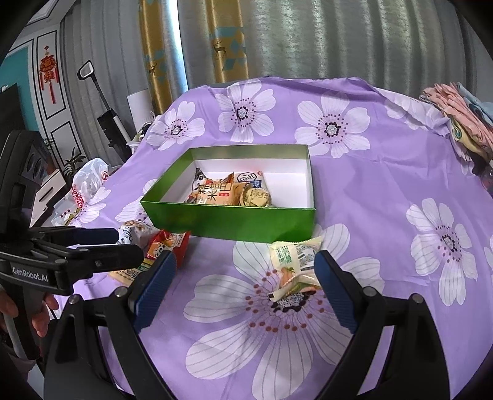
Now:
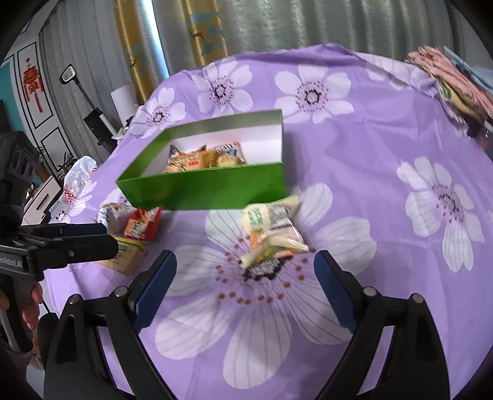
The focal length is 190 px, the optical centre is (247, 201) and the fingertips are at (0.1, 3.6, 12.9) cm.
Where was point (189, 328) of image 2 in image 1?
[221, 352]
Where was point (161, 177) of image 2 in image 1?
[192, 206]
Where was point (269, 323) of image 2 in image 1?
[293, 348]
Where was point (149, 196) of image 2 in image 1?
[174, 219]
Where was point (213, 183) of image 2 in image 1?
[243, 218]
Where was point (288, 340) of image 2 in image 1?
[309, 362]
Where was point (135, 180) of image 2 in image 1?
[162, 204]
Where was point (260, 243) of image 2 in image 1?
[290, 281]
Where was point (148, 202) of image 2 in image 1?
[172, 225]
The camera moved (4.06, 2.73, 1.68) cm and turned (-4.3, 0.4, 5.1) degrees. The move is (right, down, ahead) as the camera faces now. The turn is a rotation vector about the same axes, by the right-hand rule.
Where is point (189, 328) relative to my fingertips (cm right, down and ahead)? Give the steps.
In image 1: (221, 352)
Lens distortion: too large to triangulate
Depth ≈ 14.6 cm
Right of the camera ≈ -5.5 cm
Down from the camera ≈ 12.2 cm
Offset = (right, down, depth) − fingertips = (-5.5, 12.2, 14.6) − (0.1, 3.6, 12.9) = (-5.6, 8.6, 1.7) cm
Would the fingertips close on that exact spot? no
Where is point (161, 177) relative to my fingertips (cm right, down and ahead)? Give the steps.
In image 1: (192, 206)
Lens distortion: too large to triangulate
Depth ≈ 23.4 cm
Right of the camera ≈ -11.5 cm
Down from the camera ≈ -3.1 cm
Offset = (right, down, depth) − fingertips = (-11.5, -3.1, 23.4) − (0.1, 3.6, 12.9) = (-11.6, -6.7, 10.5) cm
Would the fingertips close on that exact spot? no
